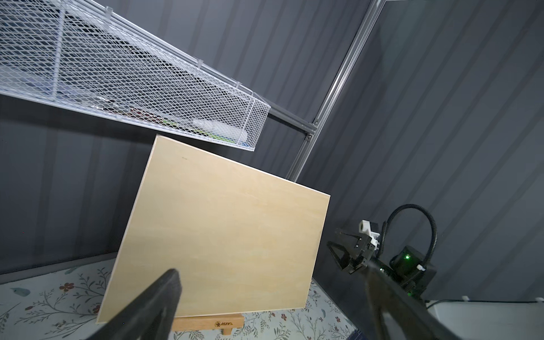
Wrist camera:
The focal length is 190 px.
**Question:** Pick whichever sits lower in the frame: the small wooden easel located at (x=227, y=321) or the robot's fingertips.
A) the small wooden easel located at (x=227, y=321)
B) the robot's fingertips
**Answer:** A

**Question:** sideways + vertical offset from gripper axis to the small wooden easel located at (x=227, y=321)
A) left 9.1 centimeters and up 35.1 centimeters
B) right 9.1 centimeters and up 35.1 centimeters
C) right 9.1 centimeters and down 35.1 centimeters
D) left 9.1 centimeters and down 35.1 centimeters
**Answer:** D

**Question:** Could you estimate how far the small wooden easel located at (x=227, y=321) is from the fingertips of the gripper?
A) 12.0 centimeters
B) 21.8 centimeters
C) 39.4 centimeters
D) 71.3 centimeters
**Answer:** C

